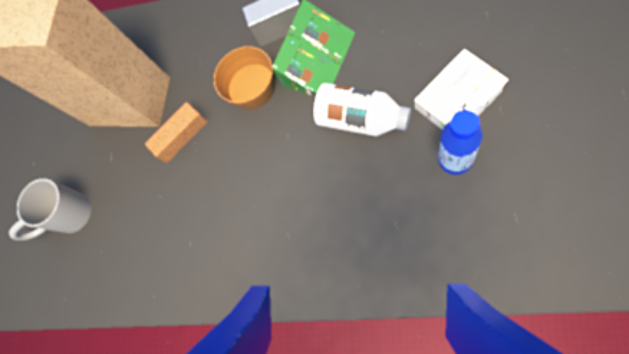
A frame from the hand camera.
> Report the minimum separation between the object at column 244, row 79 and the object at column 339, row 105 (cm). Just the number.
8.4
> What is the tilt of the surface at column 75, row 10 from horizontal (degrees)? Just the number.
90
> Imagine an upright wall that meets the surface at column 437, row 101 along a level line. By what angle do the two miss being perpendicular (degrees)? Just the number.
0
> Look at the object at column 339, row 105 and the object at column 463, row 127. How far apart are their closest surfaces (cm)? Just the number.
5.1
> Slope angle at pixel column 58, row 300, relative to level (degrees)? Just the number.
0
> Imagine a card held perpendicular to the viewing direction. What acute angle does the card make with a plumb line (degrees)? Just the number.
67
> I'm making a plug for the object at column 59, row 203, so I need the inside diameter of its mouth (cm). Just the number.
6.7
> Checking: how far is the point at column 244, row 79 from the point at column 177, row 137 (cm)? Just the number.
13.8
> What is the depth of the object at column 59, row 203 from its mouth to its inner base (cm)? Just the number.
5.8
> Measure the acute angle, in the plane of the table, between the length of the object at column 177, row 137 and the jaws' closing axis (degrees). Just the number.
44
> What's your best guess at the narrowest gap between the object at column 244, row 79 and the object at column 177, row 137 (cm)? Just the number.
4.3
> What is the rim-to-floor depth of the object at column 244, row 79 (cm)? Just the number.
3.3
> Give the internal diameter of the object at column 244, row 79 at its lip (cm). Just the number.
8.9
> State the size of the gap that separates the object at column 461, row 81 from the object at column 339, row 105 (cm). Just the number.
1.6
